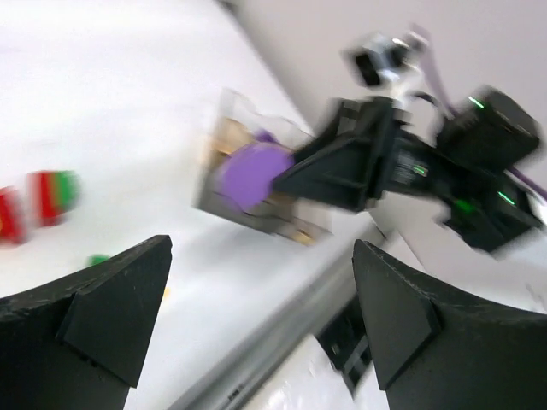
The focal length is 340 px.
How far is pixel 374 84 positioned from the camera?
1.037 feet

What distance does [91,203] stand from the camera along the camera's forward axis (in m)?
0.461

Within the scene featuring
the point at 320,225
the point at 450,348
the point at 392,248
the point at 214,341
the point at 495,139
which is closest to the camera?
the point at 450,348

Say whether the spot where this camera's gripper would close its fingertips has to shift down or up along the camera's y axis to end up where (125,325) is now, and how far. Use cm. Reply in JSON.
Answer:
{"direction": "down", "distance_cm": 2.1}

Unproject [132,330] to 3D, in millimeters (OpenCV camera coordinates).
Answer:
(-47, 40, 110)

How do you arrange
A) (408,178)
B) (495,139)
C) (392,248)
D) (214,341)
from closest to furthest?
(495,139) < (408,178) < (214,341) < (392,248)

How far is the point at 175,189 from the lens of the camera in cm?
54.7

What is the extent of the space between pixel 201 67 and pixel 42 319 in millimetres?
734

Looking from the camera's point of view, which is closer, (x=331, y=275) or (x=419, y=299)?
(x=419, y=299)

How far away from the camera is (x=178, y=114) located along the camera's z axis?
62.2 centimetres

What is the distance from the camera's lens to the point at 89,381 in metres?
0.086

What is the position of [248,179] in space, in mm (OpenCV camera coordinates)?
(-20, -23, 271)

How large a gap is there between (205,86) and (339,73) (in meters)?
0.313

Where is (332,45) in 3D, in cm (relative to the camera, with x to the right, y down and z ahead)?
(13.6, -37.2, 76.4)

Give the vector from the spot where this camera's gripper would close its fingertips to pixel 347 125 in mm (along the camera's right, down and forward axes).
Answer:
(77, -96, 172)

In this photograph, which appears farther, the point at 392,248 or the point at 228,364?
the point at 392,248

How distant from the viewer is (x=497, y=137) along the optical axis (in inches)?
10.86

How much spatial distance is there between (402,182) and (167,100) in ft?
1.565

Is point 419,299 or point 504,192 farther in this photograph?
point 504,192

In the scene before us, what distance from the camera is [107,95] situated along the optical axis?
55.6 cm

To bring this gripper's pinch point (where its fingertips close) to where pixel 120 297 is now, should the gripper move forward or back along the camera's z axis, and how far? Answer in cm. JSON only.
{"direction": "back", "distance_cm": 4.7}

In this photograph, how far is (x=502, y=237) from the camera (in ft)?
1.060

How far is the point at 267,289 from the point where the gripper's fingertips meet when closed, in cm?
42.5

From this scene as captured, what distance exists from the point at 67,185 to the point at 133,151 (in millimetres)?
133

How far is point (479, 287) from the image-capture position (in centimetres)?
75.4

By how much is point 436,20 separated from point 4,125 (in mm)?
725

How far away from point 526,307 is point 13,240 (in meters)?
0.912
